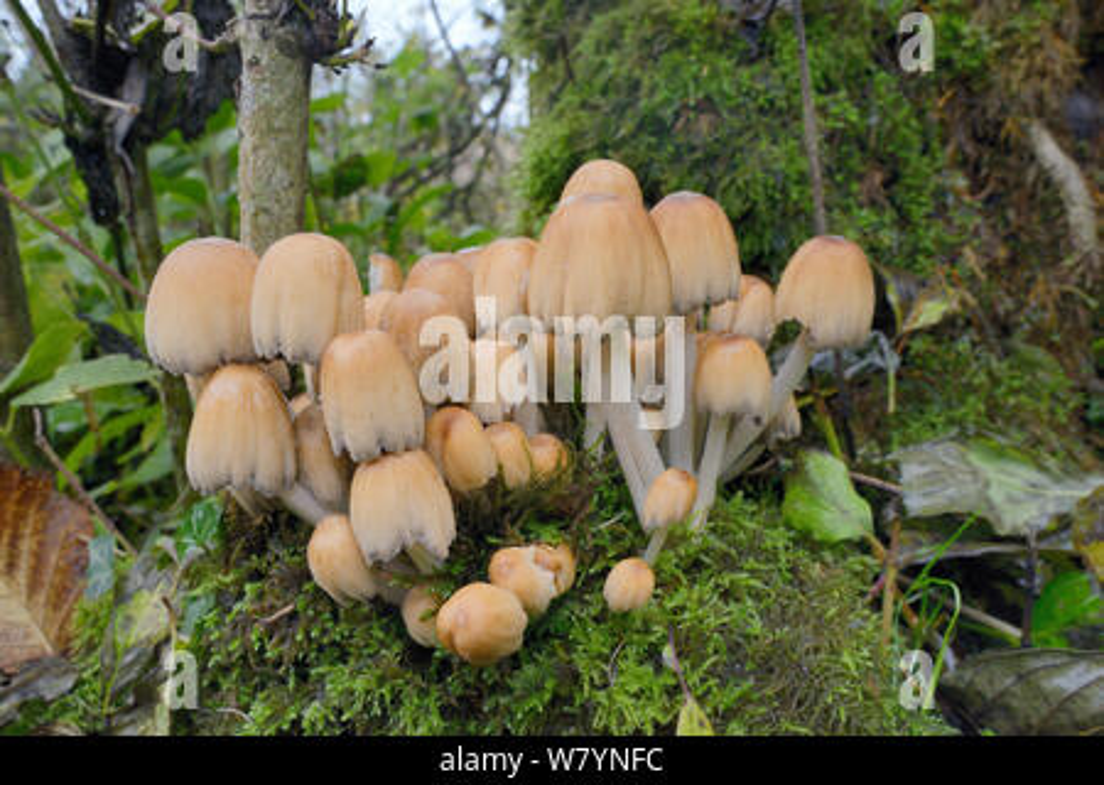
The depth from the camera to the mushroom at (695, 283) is 24 cm.
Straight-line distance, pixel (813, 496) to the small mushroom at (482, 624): 11 cm.
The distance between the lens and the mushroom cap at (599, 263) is 22 cm.
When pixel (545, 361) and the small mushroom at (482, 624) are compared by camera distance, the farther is pixel (545, 361).
